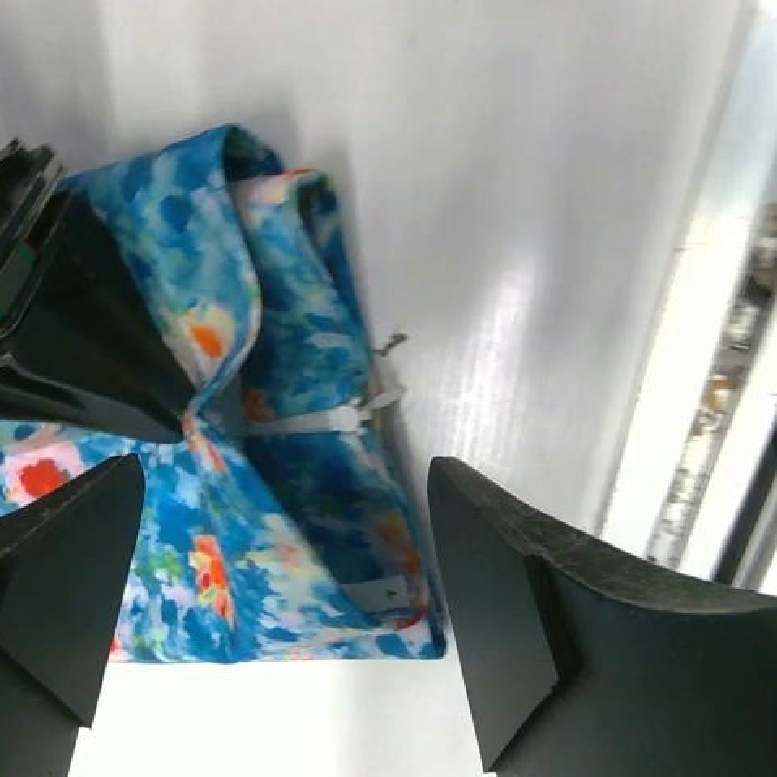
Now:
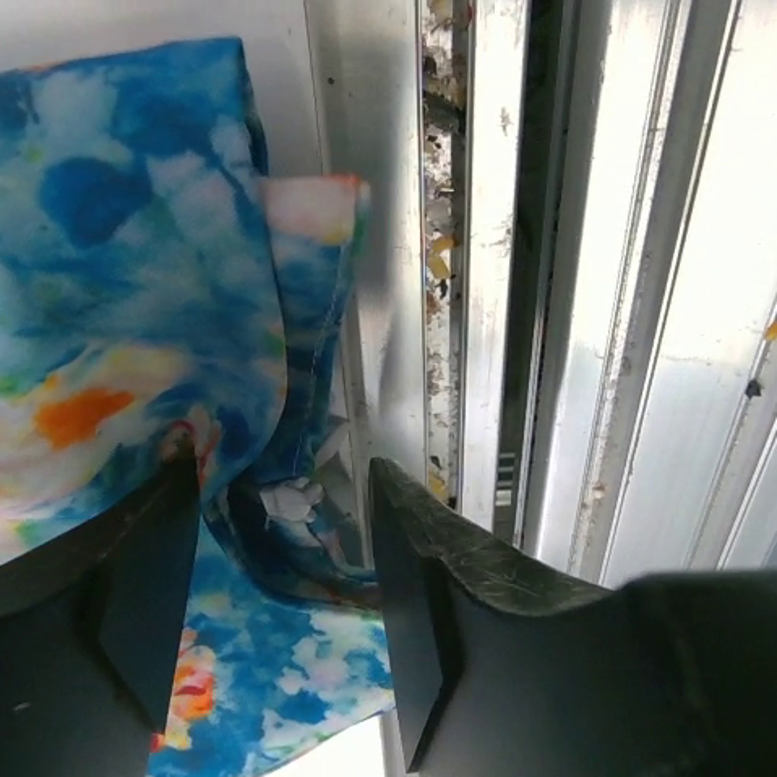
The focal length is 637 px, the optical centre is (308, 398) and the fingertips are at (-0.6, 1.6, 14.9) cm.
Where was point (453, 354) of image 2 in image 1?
[700, 474]
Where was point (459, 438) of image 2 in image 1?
[681, 547]
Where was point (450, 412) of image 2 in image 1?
[680, 523]
